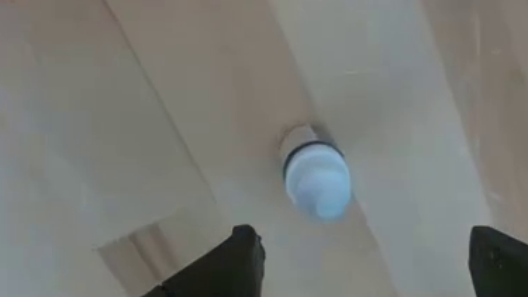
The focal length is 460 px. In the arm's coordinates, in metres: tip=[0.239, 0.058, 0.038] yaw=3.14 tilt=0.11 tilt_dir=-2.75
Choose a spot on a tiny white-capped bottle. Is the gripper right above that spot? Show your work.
Tiny white-capped bottle: pixel (316, 172)
Spot straight below the gripper: (350, 198)
Offset right in the picture ~ -0.011 m
Offset up in the picture ~ 0.008 m
Picture right, in the arm's axes = (cos(yaw), sin(yaw)) = (cos(3.14), sin(3.14)) = (-1.000, 0.002)
Picture up, in the arm's axes = (-sin(yaw), cos(yaw)) = (-0.002, -1.000)
Move = offset right * picture right + offset up * picture up = -0.011 * (-1.000, 0.002) + 0.008 * (-0.002, -1.000) = (0.011, -0.008) m
New position = tip + move = (0.239, 0.058) + (0.011, -0.008) = (0.250, 0.050) m
Distance to move = sqrt(0.011**2 + (-0.008)**2) = 0.014 m
Lined up (within 0.02 m)? 0.014 < 0.02, so yes
